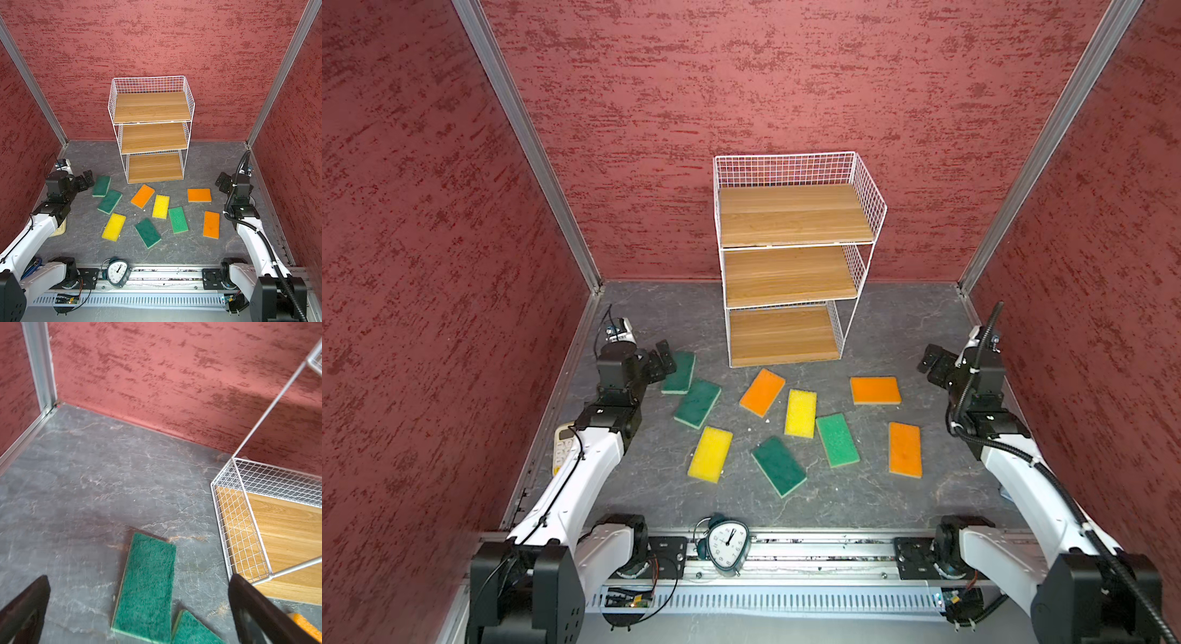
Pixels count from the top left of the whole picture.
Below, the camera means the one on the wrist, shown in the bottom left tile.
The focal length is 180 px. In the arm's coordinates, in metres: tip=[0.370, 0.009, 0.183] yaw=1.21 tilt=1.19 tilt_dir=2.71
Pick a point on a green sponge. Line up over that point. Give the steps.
Green sponge: at (144, 586)
Going straight down, the gripper lands at: (110, 623)
Offset right in the image ≈ 0.041 m
Offset up in the image ≈ 0.036 m
Image right, in the arm's axes = (cos(yaw), sin(yaw)) = (cos(1.21), sin(1.21)) = (0.353, 0.936)
Image up, in the arm's axes = (-sin(yaw), cos(yaw)) = (-0.936, 0.353)
Move = offset right · image right + offset up · image up = 0.041 · (0.353, 0.936) + 0.036 · (-0.936, 0.353) = (-0.019, 0.051) m
New position = tip + move = (0.370, 0.009) + (-0.019, 0.051) = (0.351, 0.060) m
Length of the move = √((-0.019)² + 0.051²) = 0.054 m
Lined up already (within 0.02 m)? 0.054 ≥ 0.02, so no
